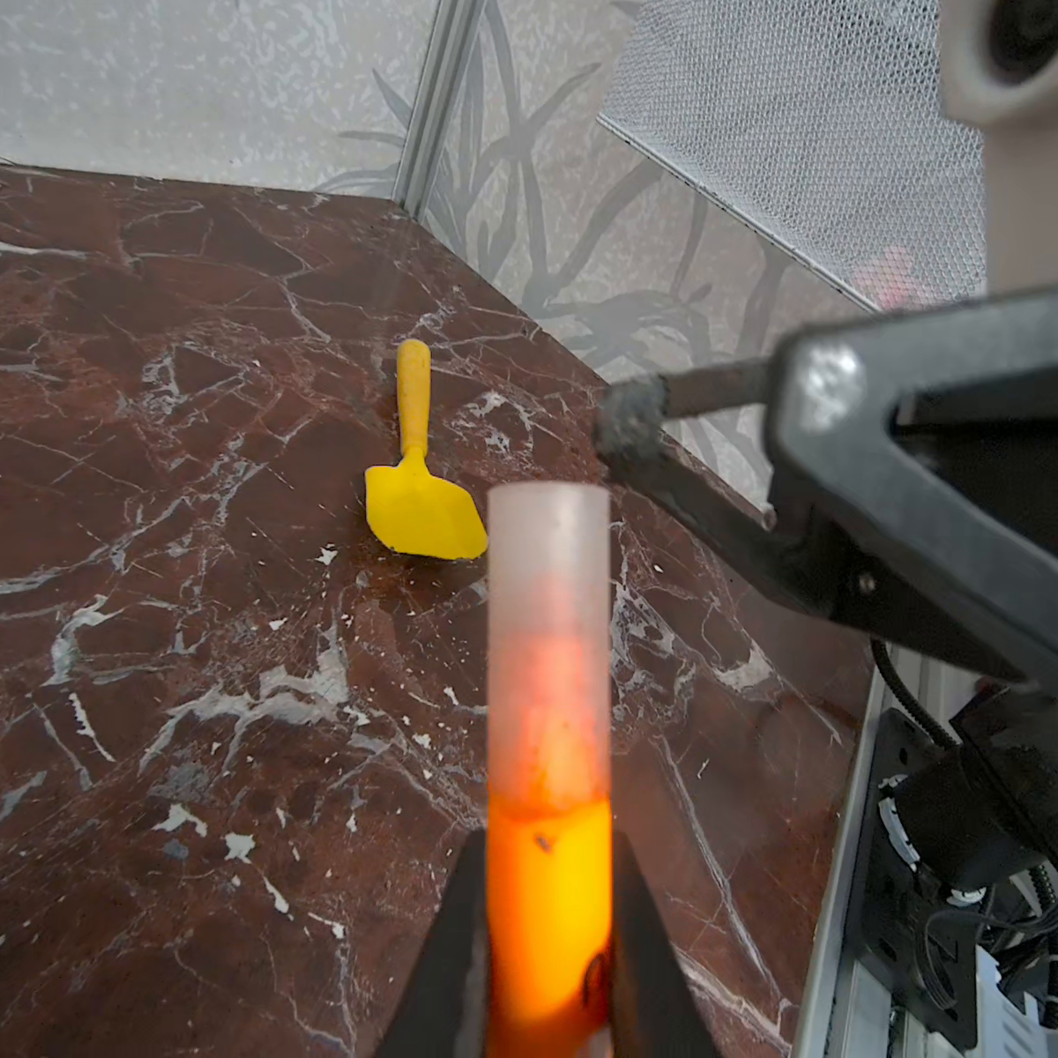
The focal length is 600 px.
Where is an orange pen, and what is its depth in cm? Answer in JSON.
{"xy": [547, 681], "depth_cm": 6.7}
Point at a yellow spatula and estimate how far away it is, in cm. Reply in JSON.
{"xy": [423, 516], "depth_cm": 36.5}
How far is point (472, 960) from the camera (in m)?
0.06
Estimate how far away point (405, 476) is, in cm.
38.6
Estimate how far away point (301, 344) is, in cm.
44.6
